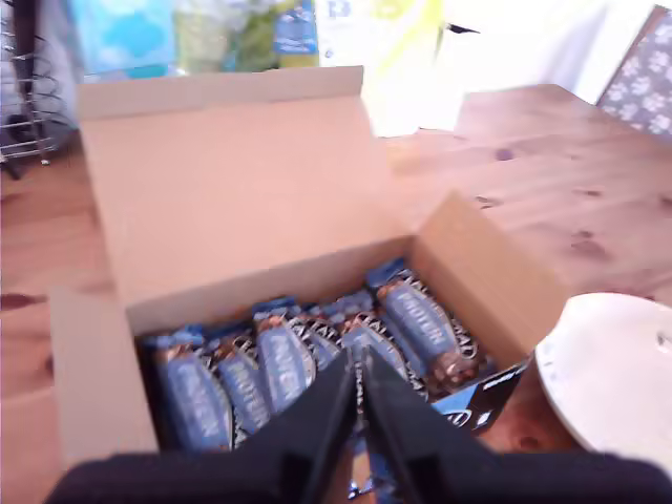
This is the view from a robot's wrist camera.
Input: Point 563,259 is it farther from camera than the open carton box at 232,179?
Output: yes
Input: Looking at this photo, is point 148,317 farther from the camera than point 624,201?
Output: no
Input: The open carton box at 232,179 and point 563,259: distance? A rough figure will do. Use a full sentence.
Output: The distance of the open carton box at 232,179 from point 563,259 is about 15 inches.
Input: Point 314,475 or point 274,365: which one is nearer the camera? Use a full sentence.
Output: Of point 314,475 and point 274,365, the shallower in depth is point 314,475.
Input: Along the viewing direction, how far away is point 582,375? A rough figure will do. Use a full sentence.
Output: The camera sees point 582,375 at a depth of 16 inches.
